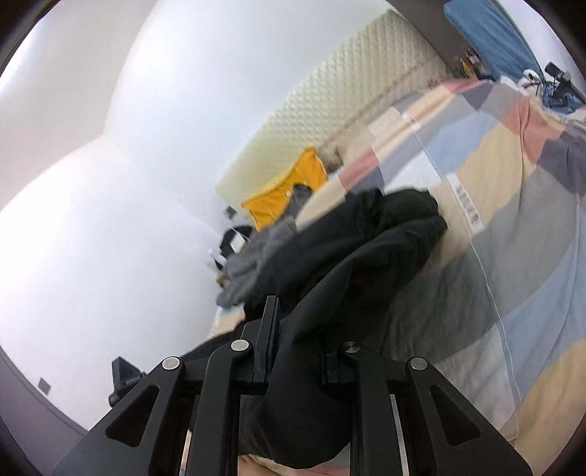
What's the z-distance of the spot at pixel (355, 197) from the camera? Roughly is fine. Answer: About 41 cm
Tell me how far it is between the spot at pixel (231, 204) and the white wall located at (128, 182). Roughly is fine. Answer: About 104 cm
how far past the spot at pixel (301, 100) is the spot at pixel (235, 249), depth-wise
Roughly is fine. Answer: About 69 cm
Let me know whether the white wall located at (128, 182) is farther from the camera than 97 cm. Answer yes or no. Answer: Yes
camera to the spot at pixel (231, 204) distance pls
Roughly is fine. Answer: About 166 cm
